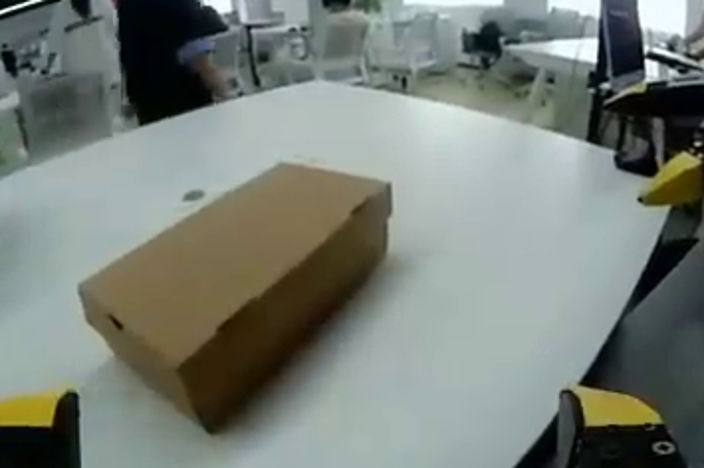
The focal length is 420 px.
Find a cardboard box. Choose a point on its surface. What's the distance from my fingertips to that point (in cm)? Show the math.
Where the fingertips would meet: at (305, 380), depth ≈ 12.4 cm
Cardboard box: at (205, 310), depth ≈ 29.9 cm
Ahead = object depth - fingertip depth = 29.9 - 12.4 = 17.5 cm
Right of the fingertips ≈ -7.7 cm
Down from the fingertips ≈ 1.8 cm
Distance = √(ahead² + right² + down²) = √(17.5² + (-7.7)² + 1.8²) = 19.2 cm
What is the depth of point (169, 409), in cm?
32.1
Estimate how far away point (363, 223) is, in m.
0.421
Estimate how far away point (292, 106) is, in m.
1.121
